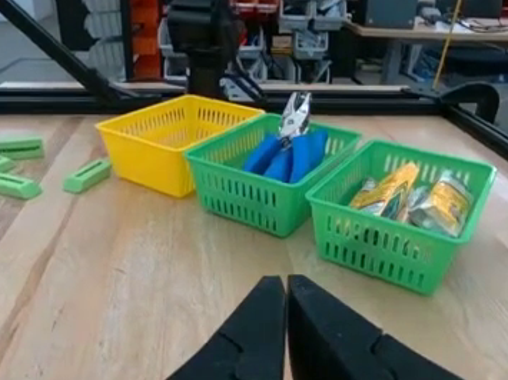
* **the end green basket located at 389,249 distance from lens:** 32.2 centimeters.
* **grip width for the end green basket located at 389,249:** 11.5 centimeters.
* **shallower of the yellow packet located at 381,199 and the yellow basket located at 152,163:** The yellow packet.
